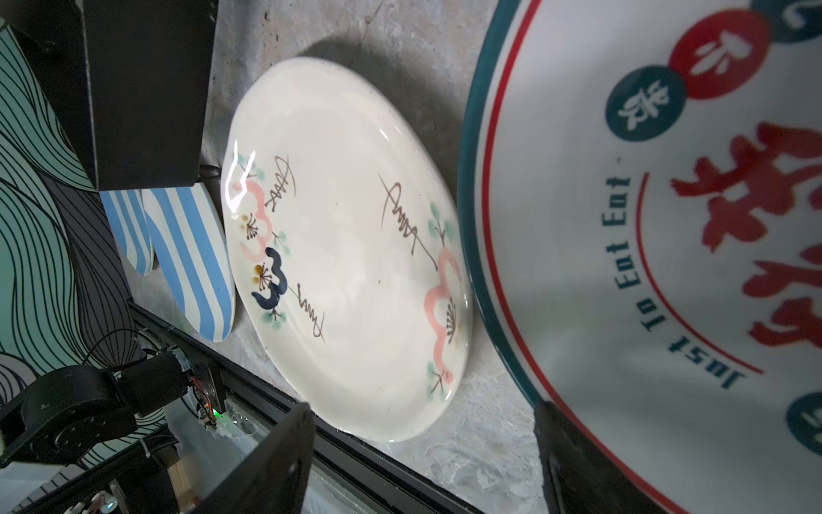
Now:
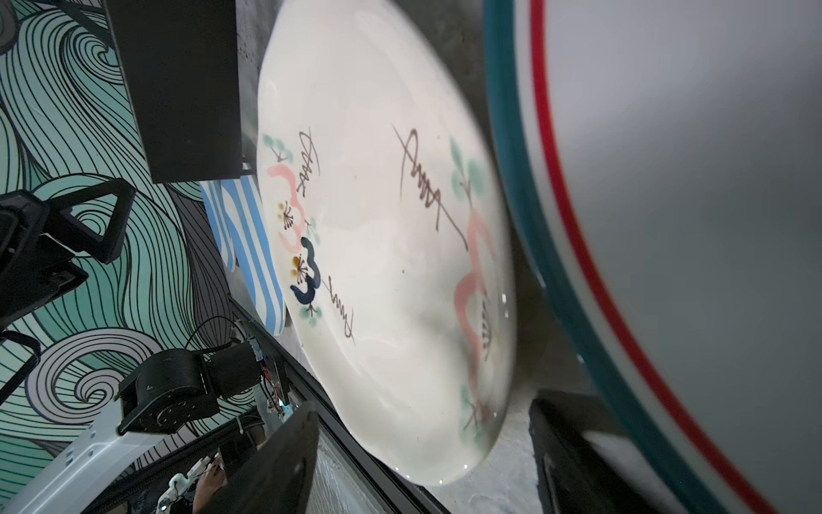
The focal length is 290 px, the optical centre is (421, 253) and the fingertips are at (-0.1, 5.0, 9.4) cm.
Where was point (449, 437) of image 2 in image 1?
[418, 401]
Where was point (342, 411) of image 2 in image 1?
[314, 404]
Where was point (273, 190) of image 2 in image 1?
[237, 202]
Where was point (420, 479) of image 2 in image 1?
[393, 438]
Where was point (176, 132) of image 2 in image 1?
[135, 147]
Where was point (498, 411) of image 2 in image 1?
[458, 373]
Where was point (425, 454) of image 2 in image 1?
[397, 419]
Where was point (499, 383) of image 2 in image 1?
[460, 356]
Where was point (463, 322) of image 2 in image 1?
[430, 318]
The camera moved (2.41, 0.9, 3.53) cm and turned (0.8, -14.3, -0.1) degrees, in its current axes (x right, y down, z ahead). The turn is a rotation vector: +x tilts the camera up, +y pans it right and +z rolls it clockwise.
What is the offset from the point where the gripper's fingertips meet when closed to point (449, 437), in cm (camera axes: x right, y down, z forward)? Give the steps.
Same point in image 1: (418, 401)
Lens distortion: small
Corrected for the turn = (418, 401) rotated by (-0.8, 14.3, 0.1) degrees = (492, 411)
Parallax in x = 492 - 449 = 43 px
Pixels from centre = 492 - 421 = 71 px
Depth = (focal length * move right - pixels from centre * move ahead) / parallax = (290 * 2.41 - 71 * 3.53) / 43 = (698.9 - 250.63) / 43 = 448.27 / 43 = 10.4 cm
Right of the camera: about 1.0 cm
Down from the camera: about 6.2 cm
Offset = (right, down, depth) - fingertips = (1.0, 6.2, 10.4) - (-0.1, 5.0, 9.4) = (1.1, 1.2, 1.0) cm
Would the fingertips close on that exact spot? maybe
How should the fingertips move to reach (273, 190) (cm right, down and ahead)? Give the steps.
Same point in image 1: (237, 202)
Lens distortion: small
Corrected for the turn = (237, 202) rotated by (-0.8, 14.3, 0.1) degrees = (327, 211)
Parallax in x = 327 - 273 = 54 px
Pixels from centre = 327 - 421 = -94 px
Depth = (focal length * move right - pixels from centre * move ahead) / parallax = (290 * 2.41 - (-94) * 3.53) / 54 = (698.9 - (-331.82)) / 54 = 1030.72 / 54 = 19.1 cm
Right of the camera: about -9.9 cm
Down from the camera: about -3.9 cm
Offset = (right, down, depth) - fingertips = (-9.9, -3.9, 19.1) - (-0.1, 5.0, 9.4) = (-9.8, -8.9, 9.7) cm
Would the fingertips close on that exact spot? no
